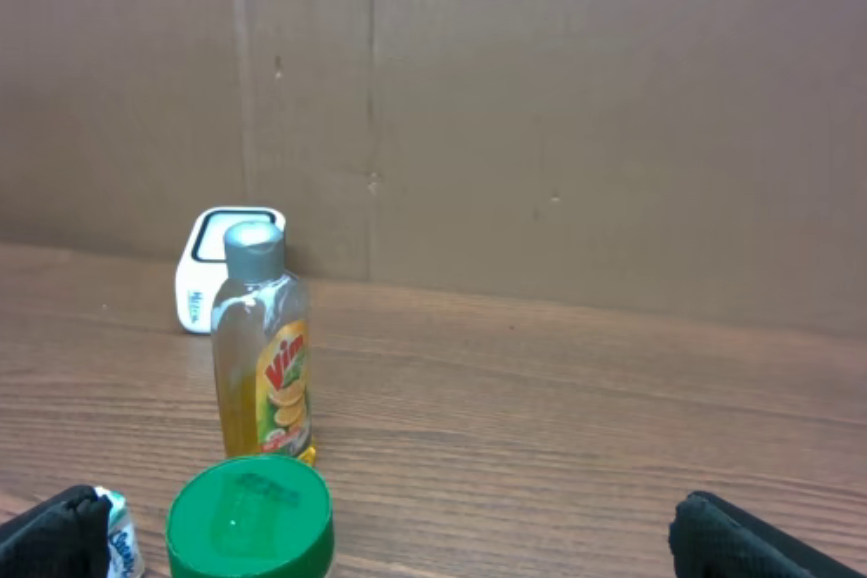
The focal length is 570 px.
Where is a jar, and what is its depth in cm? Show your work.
Location: (248, 528)
Edge pixels: (168, 541), (333, 541)
Size in pixels = 333 - 168 = 165 px
True size ~ 6.0 cm
Distance = focal length * true size / size in pixels = 570 * 6.0 / 165 = 20.7 cm
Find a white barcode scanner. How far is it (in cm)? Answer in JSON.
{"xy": [202, 268], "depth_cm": 51.2}
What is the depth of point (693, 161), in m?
0.538
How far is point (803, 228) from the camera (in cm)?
54.3
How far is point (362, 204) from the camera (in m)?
0.623
